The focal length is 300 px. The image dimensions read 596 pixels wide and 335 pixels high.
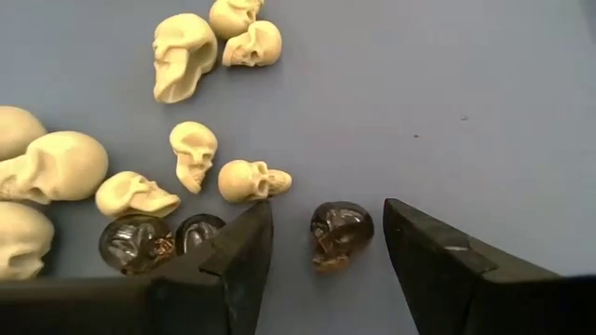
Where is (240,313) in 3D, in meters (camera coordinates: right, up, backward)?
(-0.013, -0.034, -0.070)

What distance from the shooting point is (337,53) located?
0.428ft

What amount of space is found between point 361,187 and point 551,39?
0.123m

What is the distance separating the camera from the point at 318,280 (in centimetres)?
10.6

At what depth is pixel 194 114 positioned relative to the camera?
0.117 metres

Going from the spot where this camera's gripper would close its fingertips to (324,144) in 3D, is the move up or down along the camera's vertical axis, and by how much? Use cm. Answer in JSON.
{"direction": "up", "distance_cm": 2.7}

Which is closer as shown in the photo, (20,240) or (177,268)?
(177,268)

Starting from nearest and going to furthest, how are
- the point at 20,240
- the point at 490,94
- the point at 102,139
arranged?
the point at 20,240 → the point at 102,139 → the point at 490,94

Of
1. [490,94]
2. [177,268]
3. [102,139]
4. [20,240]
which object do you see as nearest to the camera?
[177,268]

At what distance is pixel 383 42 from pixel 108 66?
4.53 inches

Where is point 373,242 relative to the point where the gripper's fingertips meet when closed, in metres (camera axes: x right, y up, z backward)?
(0.018, -0.009, -0.002)

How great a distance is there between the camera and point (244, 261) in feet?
0.233

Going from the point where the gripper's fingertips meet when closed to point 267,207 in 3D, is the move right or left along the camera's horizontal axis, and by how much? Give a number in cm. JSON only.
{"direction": "left", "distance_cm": 2.0}

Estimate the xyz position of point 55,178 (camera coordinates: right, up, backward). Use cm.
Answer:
(-7.4, -0.4, -9.2)

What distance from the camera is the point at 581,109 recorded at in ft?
0.444

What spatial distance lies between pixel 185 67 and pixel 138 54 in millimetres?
30

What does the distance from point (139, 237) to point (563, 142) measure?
17.2 cm

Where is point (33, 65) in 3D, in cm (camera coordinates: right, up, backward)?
(-10.2, 3.9, -11.6)

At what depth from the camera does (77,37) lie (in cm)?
12.1

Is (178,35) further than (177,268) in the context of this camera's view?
Yes

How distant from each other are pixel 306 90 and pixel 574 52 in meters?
0.132

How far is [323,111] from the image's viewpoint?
12.3 centimetres

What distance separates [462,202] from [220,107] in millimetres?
102

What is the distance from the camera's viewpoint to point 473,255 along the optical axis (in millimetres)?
66

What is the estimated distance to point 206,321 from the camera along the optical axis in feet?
0.164

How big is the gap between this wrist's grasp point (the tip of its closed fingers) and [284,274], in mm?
24
